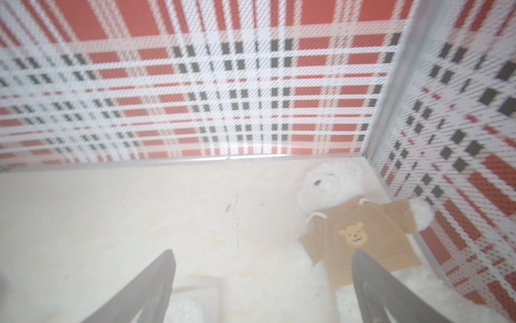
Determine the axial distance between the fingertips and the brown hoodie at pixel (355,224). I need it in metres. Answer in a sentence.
The brown hoodie at pixel (355,224) lies ahead of the gripper tips, along the gripper axis, by 0.151 metres.

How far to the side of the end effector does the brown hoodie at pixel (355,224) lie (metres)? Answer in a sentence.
Taken left-right from the claw, the brown hoodie at pixel (355,224) is located 0.150 metres to the right.

